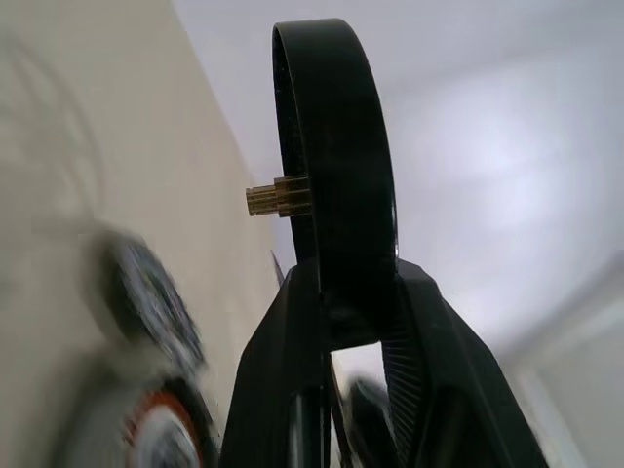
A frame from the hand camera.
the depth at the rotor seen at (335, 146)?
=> Roughly 72 millimeters
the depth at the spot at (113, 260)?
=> Roughly 215 millimeters
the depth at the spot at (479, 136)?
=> Roughly 807 millimeters
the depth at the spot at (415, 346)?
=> Roughly 64 millimeters
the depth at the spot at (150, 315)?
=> Roughly 204 millimeters
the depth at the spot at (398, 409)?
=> Roughly 75 millimeters
